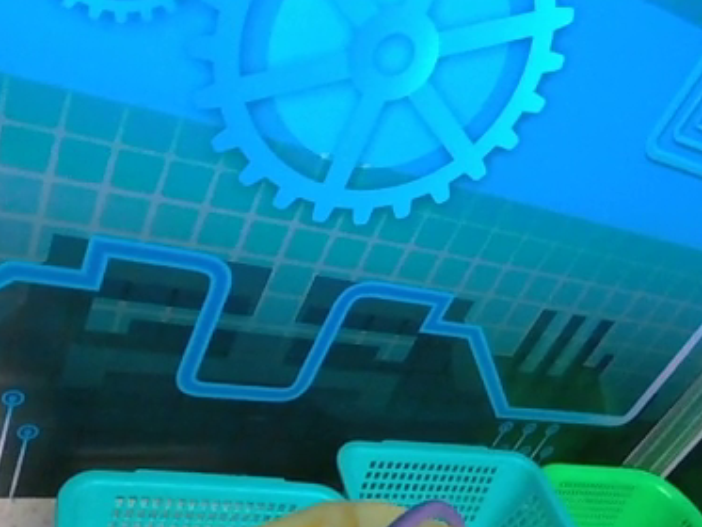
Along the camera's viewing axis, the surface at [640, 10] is 0.571 m out.
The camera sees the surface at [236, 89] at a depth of 0.505 m.
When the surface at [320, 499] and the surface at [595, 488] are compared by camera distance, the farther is the surface at [595, 488].
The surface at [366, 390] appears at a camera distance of 0.739 m.
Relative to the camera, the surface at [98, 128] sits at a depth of 0.489 m.
